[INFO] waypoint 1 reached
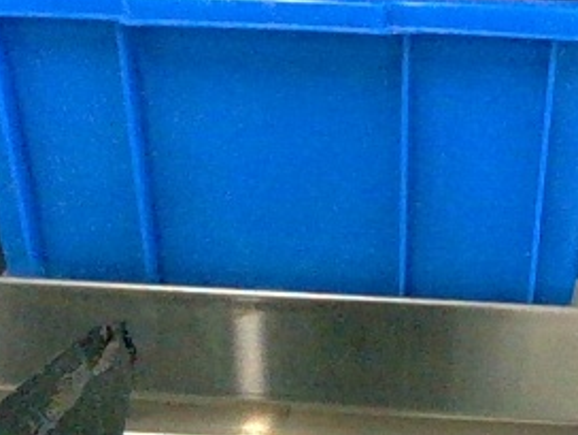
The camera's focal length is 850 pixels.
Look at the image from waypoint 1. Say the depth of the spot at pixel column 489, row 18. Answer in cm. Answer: 35.6 cm.
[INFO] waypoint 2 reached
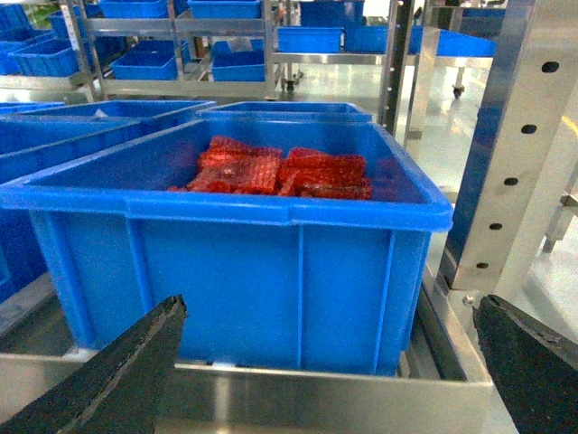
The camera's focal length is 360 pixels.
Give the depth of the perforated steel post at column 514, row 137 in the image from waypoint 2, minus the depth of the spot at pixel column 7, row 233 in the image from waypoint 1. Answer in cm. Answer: -17.4 cm.
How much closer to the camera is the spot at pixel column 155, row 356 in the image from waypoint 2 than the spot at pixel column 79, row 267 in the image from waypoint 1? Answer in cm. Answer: 39.9 cm.
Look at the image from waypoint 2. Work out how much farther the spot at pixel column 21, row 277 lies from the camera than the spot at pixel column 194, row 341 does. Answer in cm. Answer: 9.0 cm.
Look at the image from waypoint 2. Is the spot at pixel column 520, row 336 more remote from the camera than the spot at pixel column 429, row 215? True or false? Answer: False.
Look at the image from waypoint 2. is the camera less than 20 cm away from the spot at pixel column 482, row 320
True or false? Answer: True.
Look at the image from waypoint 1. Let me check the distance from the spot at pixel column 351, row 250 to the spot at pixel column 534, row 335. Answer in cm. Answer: 10.1 cm.
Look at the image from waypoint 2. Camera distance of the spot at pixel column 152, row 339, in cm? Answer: 7.9 cm.
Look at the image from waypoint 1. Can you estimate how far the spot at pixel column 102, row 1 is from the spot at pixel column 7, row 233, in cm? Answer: 15.5 cm.
